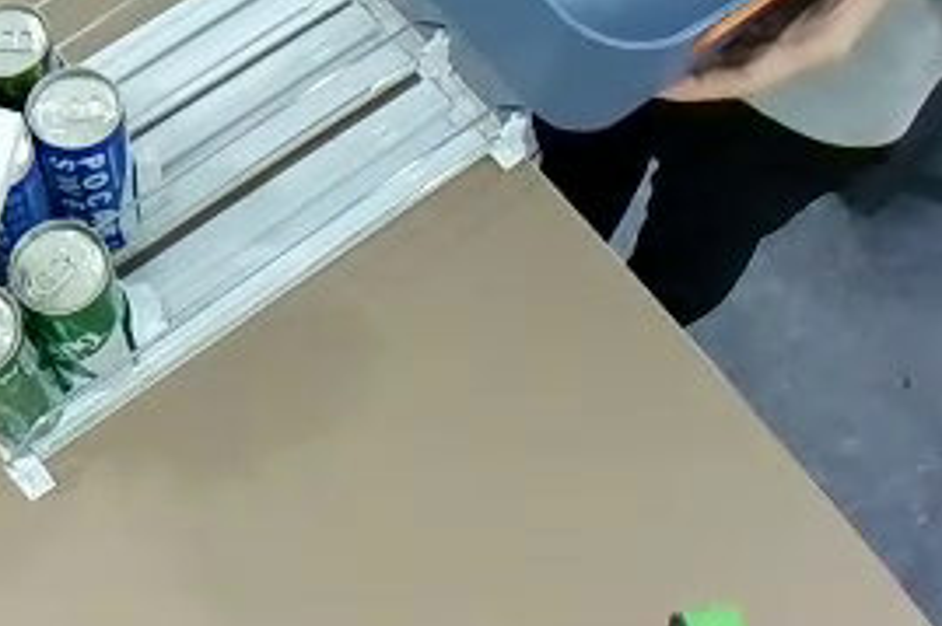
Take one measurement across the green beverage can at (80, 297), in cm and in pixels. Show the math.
True size: about 4.9 cm
Opposite edges: (27, 320), (117, 282)
Size in the image = sqrt((117 - 27)^2 + (320 - 282)^2) = 98 px
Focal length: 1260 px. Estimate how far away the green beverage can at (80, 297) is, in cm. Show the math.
Distance = focal length * true size / size in the image = 1260 * 4.9 / 98 = 63.0 cm
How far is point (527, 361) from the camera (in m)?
0.754
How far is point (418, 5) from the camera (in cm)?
84.2
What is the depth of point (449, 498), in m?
0.723
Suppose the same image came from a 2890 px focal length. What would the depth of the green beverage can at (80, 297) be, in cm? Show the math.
Distance = focal length * true size / size in the image = 2890 * 4.9 / 98 = 144.5 cm
